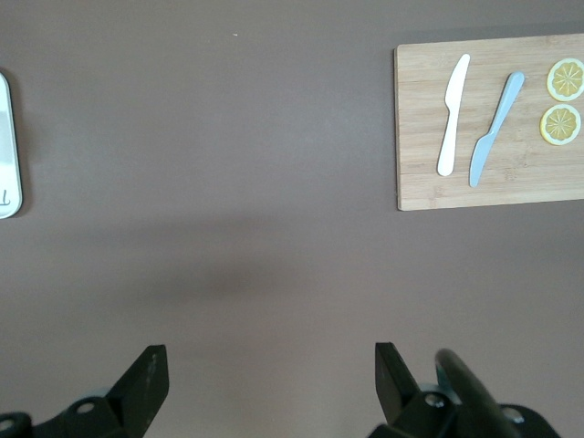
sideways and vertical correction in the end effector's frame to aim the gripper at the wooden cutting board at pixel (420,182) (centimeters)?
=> Go 20 cm right and 7 cm up.
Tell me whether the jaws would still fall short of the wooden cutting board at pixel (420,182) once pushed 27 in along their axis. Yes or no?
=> no
